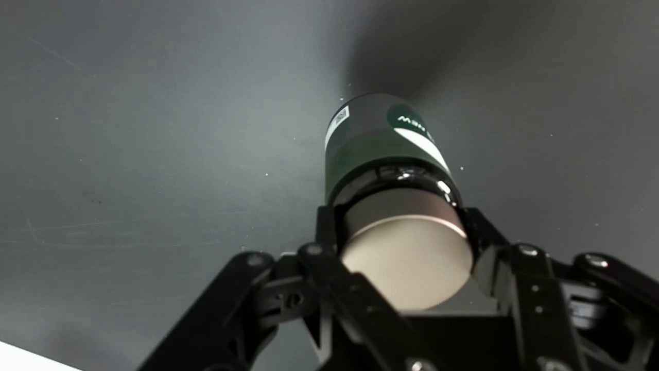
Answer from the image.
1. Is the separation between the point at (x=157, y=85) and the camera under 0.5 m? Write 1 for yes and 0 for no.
1
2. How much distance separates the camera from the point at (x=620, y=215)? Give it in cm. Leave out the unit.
34.8
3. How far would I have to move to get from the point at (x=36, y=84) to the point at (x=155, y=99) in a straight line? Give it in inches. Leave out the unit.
3.8
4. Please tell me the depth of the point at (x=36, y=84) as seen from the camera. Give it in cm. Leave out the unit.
31.0
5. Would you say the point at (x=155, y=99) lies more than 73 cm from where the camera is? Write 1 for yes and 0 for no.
0
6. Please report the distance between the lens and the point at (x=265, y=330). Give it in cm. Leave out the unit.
11.6
